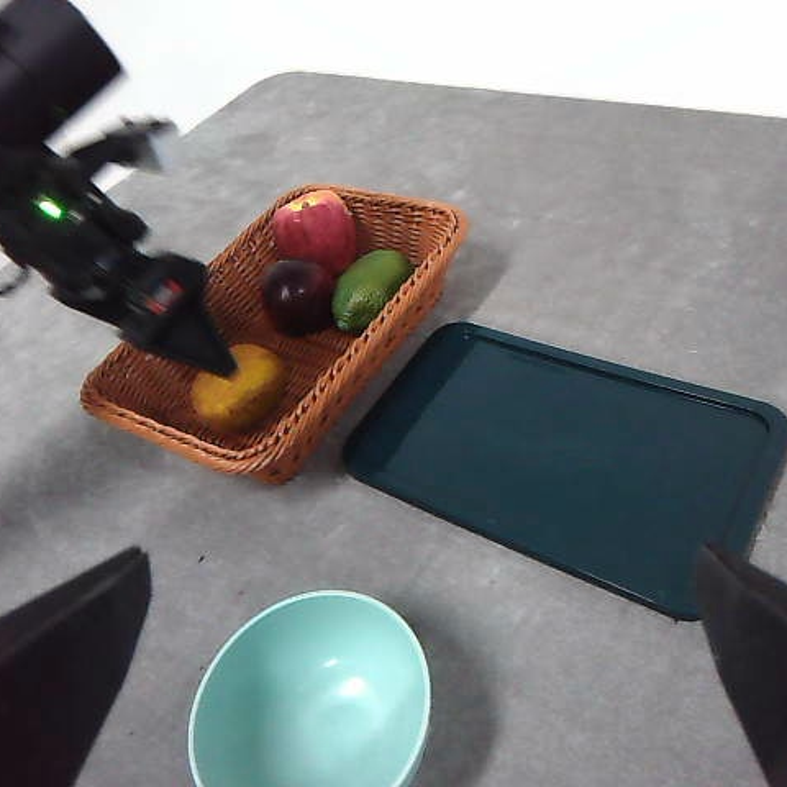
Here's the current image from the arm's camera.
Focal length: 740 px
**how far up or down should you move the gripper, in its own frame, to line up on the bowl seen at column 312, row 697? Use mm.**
Down: 232 millimeters

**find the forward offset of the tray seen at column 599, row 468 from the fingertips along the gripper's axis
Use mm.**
About 321 millimeters

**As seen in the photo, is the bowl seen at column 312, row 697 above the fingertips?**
No

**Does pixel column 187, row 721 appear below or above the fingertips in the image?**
Below

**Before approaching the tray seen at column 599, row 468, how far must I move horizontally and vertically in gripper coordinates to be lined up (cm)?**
Right: 11.4 centimeters, then down: 14.6 centimeters

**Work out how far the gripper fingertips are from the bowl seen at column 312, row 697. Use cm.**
About 32.1 centimeters

